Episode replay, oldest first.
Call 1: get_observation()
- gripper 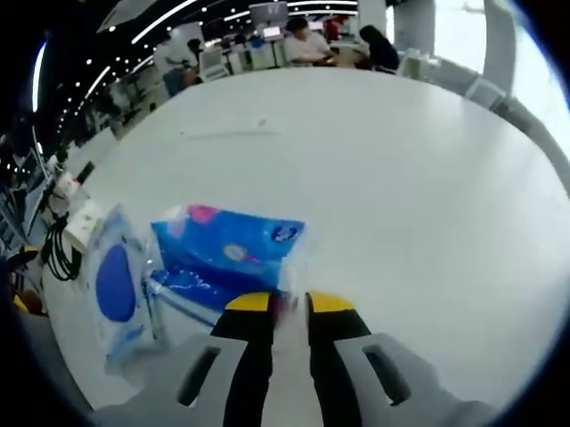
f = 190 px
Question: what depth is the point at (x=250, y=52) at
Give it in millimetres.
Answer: Roughly 3027 mm.

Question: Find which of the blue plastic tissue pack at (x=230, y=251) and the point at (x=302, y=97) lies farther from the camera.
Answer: The point at (x=302, y=97) sits farther back.

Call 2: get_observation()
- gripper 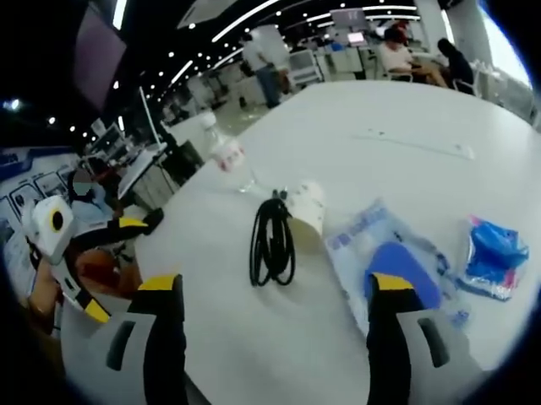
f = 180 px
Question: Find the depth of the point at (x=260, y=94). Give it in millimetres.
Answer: It's 3834 mm away.

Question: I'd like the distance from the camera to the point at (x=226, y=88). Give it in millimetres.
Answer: I'd estimate 4419 mm.

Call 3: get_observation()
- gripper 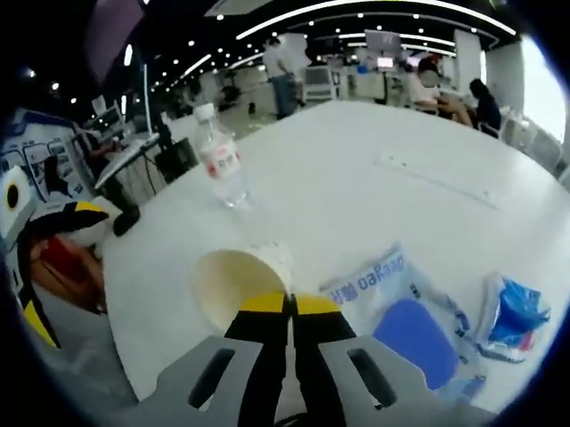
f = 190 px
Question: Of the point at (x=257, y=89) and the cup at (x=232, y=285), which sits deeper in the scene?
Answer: I think the point at (x=257, y=89).

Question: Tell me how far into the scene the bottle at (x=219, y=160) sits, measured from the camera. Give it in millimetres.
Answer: Looks like 259 mm.

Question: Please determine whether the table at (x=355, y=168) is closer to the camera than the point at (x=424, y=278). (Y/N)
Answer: N

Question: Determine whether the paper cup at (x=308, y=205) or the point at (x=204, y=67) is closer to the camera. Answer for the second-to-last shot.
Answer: It's the paper cup at (x=308, y=205).

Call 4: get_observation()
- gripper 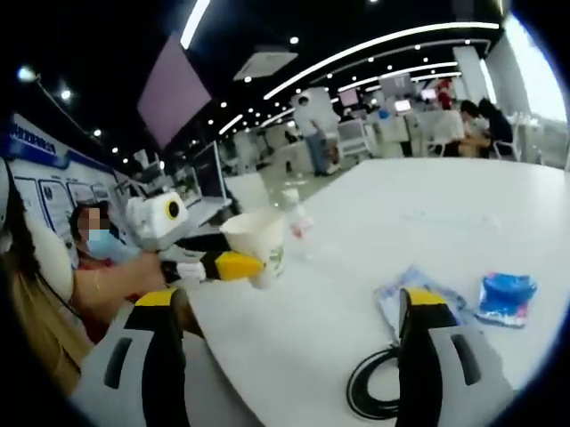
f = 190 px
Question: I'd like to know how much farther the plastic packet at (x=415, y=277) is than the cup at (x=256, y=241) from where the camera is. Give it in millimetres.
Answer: Around 83 mm deeper.

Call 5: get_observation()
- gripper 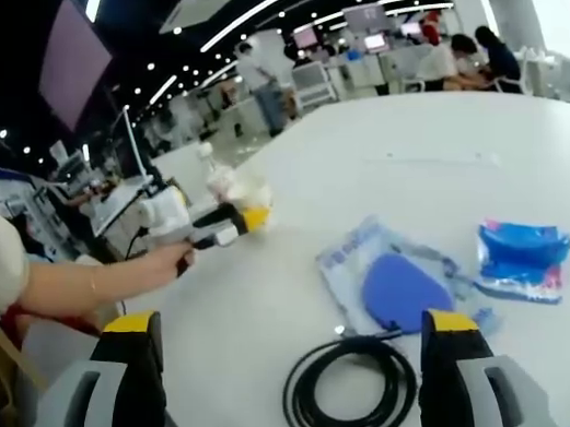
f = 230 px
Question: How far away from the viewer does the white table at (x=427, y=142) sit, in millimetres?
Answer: Around 432 mm.

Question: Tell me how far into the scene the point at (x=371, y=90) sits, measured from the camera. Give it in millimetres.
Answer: Maybe 3423 mm.

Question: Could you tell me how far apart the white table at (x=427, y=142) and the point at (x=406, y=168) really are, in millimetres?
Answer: Somewhere around 125 mm.

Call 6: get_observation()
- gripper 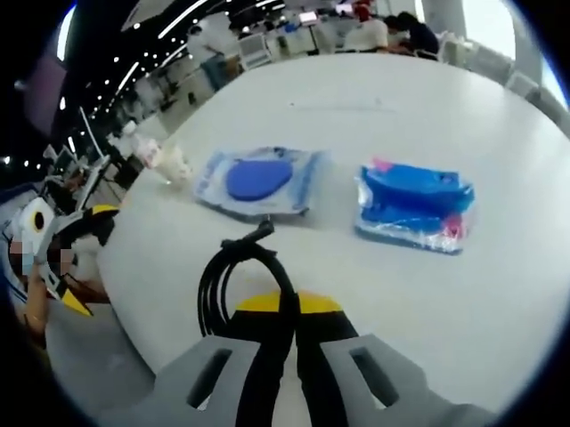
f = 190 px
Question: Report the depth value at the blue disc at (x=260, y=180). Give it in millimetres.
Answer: The depth is 259 mm.

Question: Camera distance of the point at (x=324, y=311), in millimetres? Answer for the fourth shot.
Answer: Approximately 302 mm.

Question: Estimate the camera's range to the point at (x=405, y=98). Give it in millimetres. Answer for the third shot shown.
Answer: About 1923 mm from the camera.

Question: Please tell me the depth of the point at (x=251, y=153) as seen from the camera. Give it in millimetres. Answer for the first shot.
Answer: Around 253 mm.

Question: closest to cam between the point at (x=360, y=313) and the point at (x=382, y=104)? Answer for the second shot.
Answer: The closer one is the point at (x=360, y=313).

